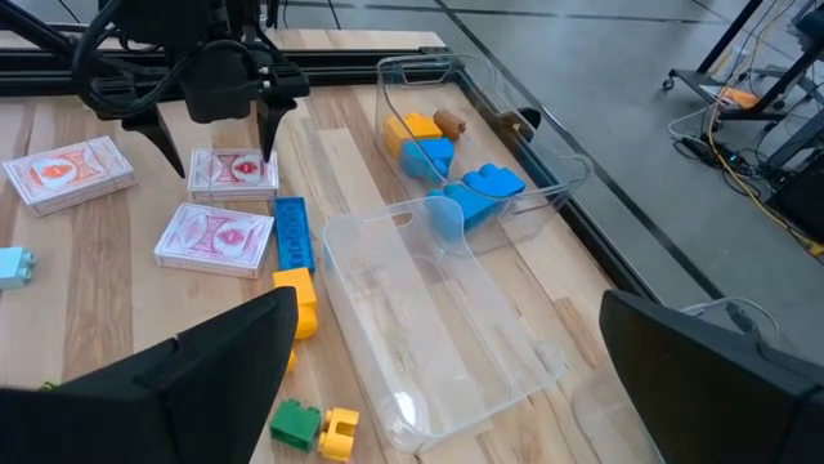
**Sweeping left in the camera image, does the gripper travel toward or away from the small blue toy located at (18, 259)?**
toward

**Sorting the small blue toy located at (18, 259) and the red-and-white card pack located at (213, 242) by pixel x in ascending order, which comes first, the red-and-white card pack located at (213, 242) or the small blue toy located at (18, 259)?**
the small blue toy

